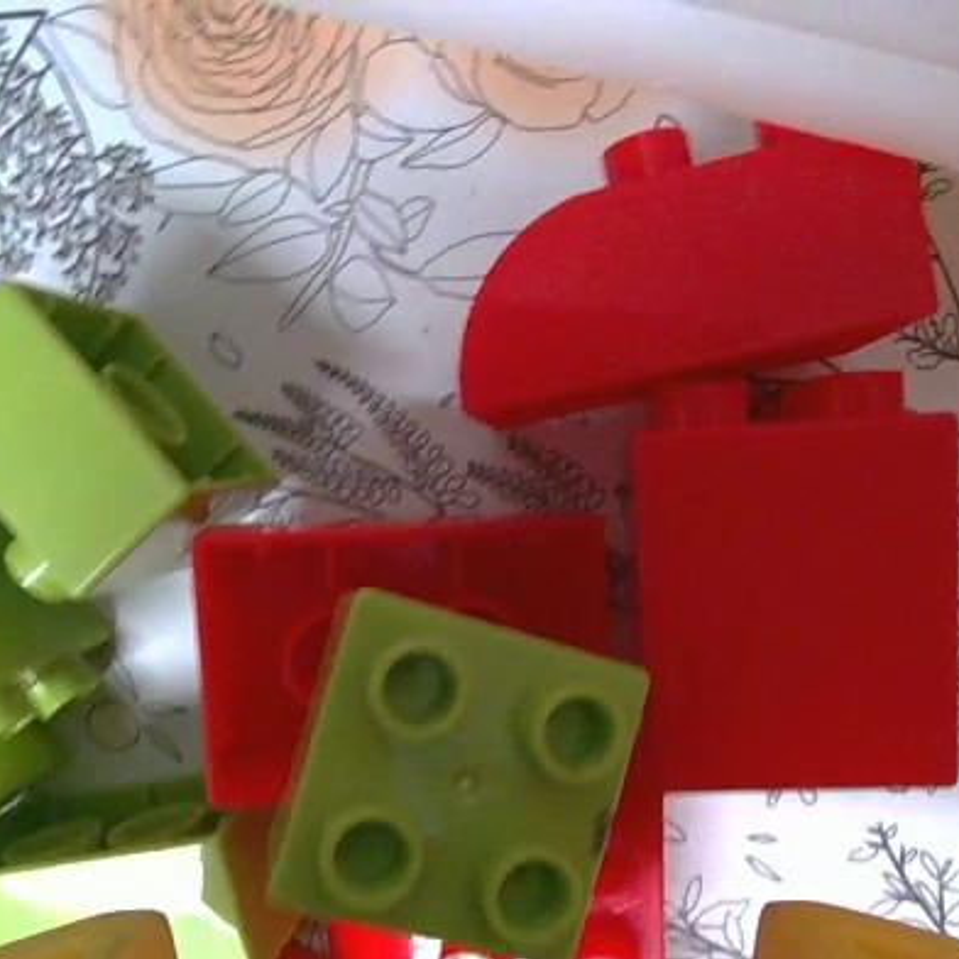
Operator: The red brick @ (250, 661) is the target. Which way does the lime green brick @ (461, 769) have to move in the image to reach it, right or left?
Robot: Left.
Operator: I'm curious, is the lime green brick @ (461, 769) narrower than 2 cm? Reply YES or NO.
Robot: NO.
